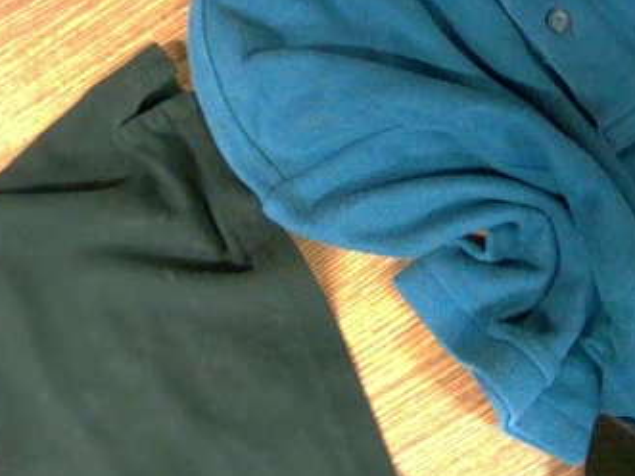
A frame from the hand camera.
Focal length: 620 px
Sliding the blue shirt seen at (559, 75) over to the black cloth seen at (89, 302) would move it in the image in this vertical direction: down.
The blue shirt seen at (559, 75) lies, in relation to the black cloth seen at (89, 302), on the right side of it in the image.
